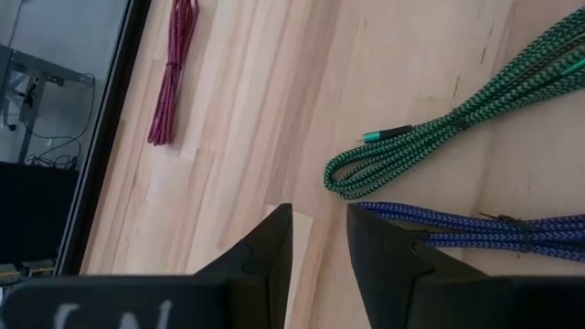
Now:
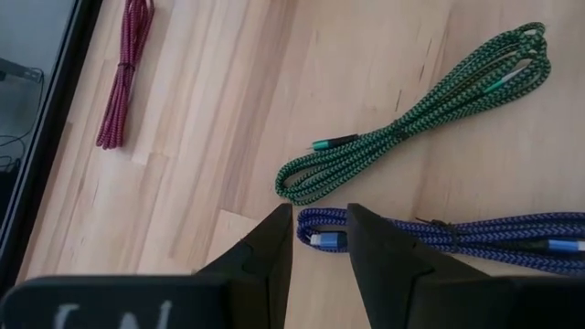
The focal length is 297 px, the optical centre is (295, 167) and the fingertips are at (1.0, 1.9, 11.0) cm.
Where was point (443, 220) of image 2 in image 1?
[512, 216]
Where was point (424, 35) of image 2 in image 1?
[487, 14]
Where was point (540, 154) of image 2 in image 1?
out of view
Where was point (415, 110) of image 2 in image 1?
[477, 97]
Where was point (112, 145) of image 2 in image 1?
[162, 142]
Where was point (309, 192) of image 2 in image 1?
[360, 185]
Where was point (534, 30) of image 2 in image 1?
out of view
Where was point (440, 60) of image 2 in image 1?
[505, 42]
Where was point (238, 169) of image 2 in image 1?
[284, 163]
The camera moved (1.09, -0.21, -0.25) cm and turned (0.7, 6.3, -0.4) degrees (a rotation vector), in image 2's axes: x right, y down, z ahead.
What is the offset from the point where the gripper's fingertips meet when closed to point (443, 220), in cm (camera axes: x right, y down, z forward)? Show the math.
Match in image 1: (512, 216)
Lens distortion: small
Corrected for the turn = (512, 216) rotated by (-0.7, -6.3, 0.4) degrees = (466, 218)
Disparity in x = 466 - 443 = 23 px
Pixels from centre = 466 - 295 = 171 px
Depth = (focal length * move right - pixels from centre * move ahead) / disparity = (297 * 1.09 - 171 * (-0.25)) / 23 = (323.73 - (-42.75)) / 23 = 366.48 / 23 = 15.9 cm
Right of the camera = (x - centre x) * depth / focal length = (443 - 295) * 15.9 / 297 = 7.9 cm
Down from the camera = (y - centre y) * depth / focal length = (220 - 167) * 15.9 / 297 = 2.8 cm
Offset = (right, down, depth) - fingertips = (7.9, 2.8, 15.9) - (1.0, 1.9, 11.0) = (6.9, 0.9, 4.9) cm
Between the fingers? no
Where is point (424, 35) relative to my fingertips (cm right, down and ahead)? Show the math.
Match in image 1: (487, 14)
Lens distortion: small
Corrected for the turn = (487, 14) rotated by (-0.7, -6.3, 0.4) degrees = (444, 29)
Disparity in x = 444 - 424 = 20 px
Pixels from centre = 444 - 295 = 149 px
Depth = (focal length * move right - pixels from centre * move ahead) / disparity = (297 * 1.09 - 149 * (-0.25)) / 20 = (323.73 - (-37.25)) / 20 = 360.98 / 20 = 18.0 cm
Right of the camera = (x - centre x) * depth / focal length = (424 - 295) * 18.0 / 297 = 7.8 cm
Down from the camera = (y - centre y) * depth / focal length = (35 - 167) * 18.0 / 297 = -8.0 cm
Offset = (right, down, depth) - fingertips = (7.8, -8.0, 18.0) - (1.0, 1.9, 11.0) = (6.8, -9.9, 7.0) cm
Between the fingers? no
